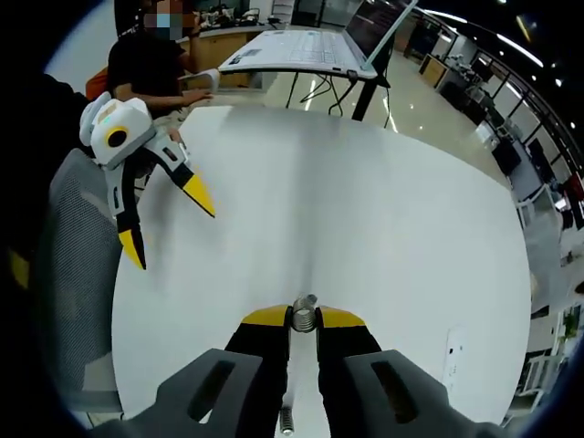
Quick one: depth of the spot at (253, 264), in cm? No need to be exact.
Around 24 centimetres.

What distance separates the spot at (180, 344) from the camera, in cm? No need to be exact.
18 centimetres.

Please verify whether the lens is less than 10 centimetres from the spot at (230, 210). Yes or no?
No.

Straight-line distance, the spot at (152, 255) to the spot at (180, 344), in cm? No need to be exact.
It comes to 13 centimetres.

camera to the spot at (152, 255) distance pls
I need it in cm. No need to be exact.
The depth is 22 centimetres.

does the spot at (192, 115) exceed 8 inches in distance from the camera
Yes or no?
Yes.

